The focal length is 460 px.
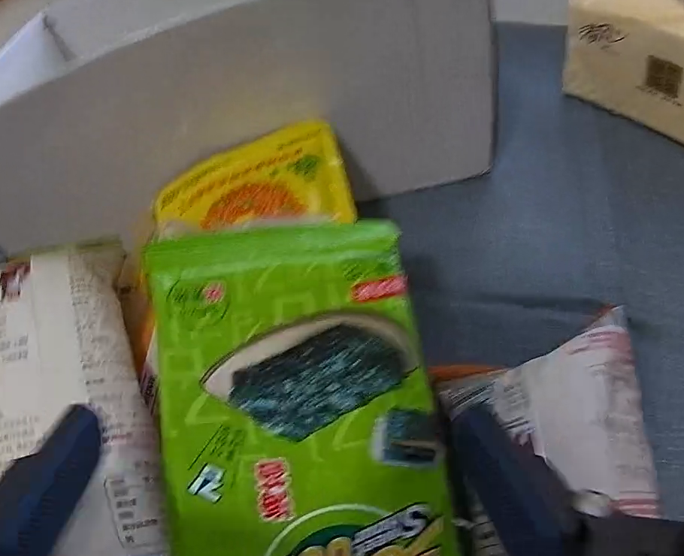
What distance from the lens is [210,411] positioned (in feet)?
0.36

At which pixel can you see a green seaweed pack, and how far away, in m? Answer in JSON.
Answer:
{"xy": [304, 437], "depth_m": 0.109}

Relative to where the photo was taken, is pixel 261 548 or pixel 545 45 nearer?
pixel 261 548

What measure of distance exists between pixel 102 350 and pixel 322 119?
132 mm

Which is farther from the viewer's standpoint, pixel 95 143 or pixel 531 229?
pixel 531 229

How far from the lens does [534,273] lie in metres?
0.20

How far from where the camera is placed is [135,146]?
0.19m

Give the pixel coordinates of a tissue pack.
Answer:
[666,76]

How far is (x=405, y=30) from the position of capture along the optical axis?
0.17 metres

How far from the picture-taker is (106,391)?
129 millimetres

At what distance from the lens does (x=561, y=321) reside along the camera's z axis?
181 mm

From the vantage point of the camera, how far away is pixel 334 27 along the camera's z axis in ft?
0.53

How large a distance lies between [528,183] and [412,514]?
18.5cm

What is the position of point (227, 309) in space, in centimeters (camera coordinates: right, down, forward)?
(-3.1, 0.9, 12.3)

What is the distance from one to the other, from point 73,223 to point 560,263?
0.24 metres

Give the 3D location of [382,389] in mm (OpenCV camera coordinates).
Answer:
(11, 28, 116)

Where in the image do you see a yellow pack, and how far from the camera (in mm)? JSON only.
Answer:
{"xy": [260, 182], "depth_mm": 182}

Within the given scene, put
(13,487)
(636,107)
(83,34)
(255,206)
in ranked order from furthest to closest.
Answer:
(83,34) → (636,107) → (255,206) → (13,487)

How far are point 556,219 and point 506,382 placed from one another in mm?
112

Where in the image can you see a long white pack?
(71,393)

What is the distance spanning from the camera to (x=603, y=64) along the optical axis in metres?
0.23

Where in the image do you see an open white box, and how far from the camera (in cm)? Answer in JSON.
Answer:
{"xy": [252, 61], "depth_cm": 16.9}
